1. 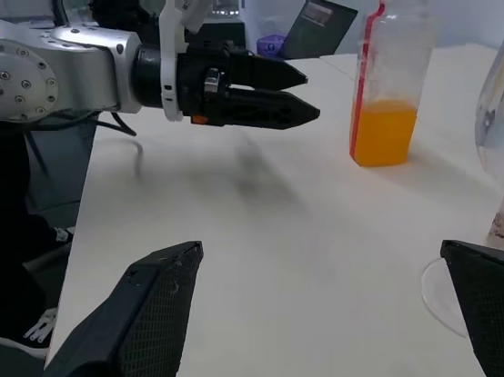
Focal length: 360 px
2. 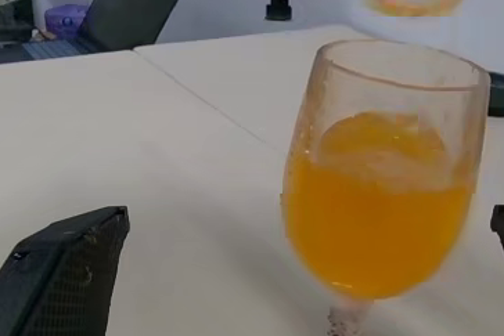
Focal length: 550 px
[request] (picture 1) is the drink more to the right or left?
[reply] right
